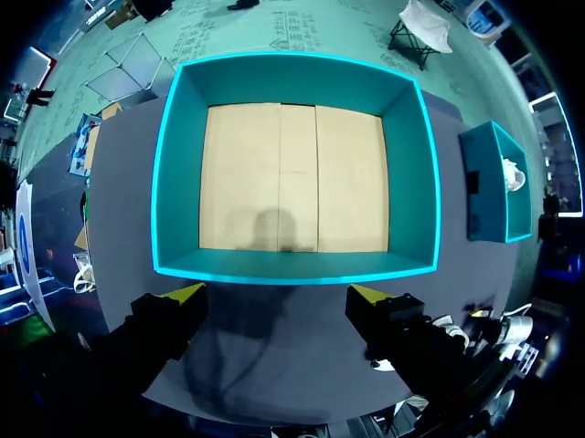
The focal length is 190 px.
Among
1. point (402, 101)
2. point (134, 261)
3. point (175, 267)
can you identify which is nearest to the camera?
point (175, 267)

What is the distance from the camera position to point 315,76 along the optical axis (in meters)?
0.239

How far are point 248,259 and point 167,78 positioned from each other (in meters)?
1.486

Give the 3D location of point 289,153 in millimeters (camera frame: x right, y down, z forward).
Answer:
(6, -113, 327)

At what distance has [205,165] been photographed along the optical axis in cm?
32.2

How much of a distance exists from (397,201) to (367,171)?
79 mm

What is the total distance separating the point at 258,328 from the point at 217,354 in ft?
0.431

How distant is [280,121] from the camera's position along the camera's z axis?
1.064 ft

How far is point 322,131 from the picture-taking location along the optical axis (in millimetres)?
328

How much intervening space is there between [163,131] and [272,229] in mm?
230

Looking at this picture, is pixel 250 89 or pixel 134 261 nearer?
pixel 250 89

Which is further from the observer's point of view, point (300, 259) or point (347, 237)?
point (347, 237)

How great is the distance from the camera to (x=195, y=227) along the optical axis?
308 millimetres

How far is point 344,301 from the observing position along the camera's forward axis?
0.342 meters

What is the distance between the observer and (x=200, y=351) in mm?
334

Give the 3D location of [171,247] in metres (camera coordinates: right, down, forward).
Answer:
(-0.152, 0.039, 0.224)

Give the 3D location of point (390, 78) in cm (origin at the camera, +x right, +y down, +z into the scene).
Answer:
(16.4, -21.9, 20.8)

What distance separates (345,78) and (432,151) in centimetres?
17.4

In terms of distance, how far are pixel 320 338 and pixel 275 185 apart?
32.0cm

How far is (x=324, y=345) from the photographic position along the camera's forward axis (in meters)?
0.343

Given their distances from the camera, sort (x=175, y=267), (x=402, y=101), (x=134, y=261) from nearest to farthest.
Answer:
(x=175, y=267)
(x=402, y=101)
(x=134, y=261)

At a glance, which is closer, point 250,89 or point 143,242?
point 250,89

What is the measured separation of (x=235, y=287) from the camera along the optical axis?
13.16 inches
